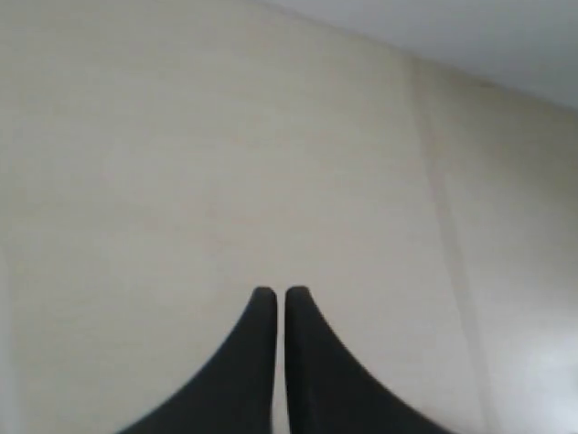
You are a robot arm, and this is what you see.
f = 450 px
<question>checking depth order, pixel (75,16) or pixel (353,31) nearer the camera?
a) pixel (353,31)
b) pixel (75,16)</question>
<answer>b</answer>
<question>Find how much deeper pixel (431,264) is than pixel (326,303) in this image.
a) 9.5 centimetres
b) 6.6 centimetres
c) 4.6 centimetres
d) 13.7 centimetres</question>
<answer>b</answer>
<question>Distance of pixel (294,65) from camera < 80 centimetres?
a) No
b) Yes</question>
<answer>b</answer>
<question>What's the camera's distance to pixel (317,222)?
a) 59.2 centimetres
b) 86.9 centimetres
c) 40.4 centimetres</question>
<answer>c</answer>
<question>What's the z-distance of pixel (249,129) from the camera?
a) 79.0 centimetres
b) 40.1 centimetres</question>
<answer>b</answer>
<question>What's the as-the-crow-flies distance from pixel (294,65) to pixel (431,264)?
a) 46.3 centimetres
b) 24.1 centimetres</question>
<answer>b</answer>
